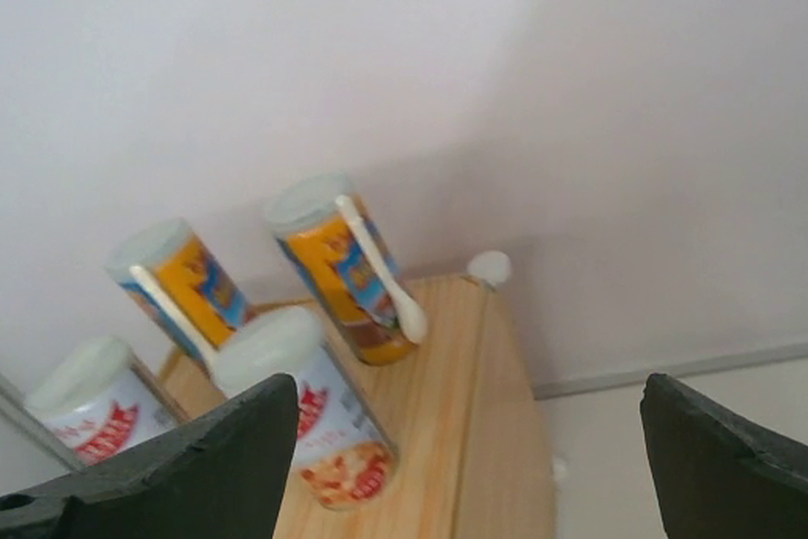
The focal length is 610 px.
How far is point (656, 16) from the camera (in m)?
0.519
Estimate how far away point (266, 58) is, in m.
0.547
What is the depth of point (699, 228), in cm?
66.3
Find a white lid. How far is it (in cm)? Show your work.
Position in the image: (282, 338)
Edges: (212, 368), (320, 328)
Size in the image = √((320 - 212)² + (368 - 328)²) = 115 px
Physical size ≈ 6.5 cm
Depth = focal length × physical size / size in the image = 610 × 6.5 / 115 = 34.5 cm
